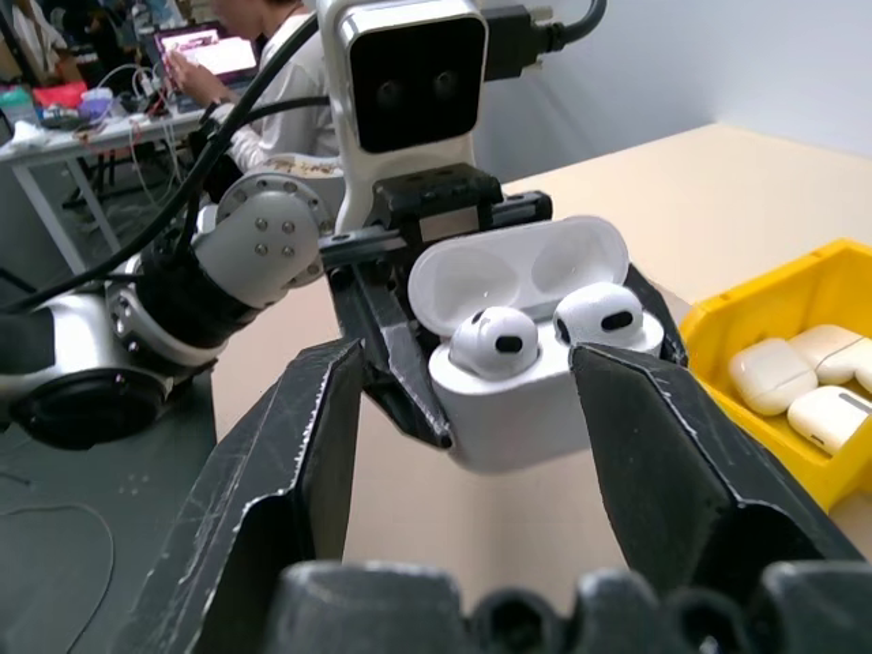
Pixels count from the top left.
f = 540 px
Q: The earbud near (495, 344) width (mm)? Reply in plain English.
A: About 18 mm, judging by the image.
